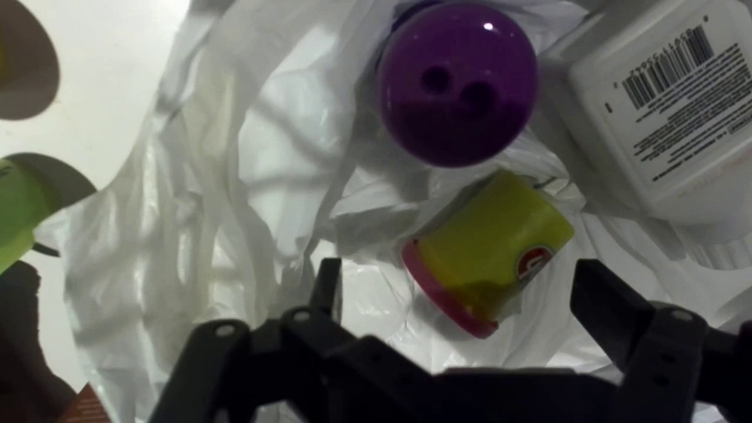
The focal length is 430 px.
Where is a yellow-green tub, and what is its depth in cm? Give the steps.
Location: (490, 247)
Edges: (434, 303), (543, 194)
Apparent size = sqrt((543 - 434)^2 + (303 - 194)^2) = 154 px
True size: about 5.6 cm
Distance from the camera = focal length * true size / apparent size = 430 * 5.6 / 154 = 15.6 cm
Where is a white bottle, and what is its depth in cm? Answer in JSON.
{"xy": [675, 118], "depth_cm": 14.3}
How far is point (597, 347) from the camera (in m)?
0.225
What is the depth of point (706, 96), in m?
0.140
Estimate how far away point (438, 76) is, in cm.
11.6
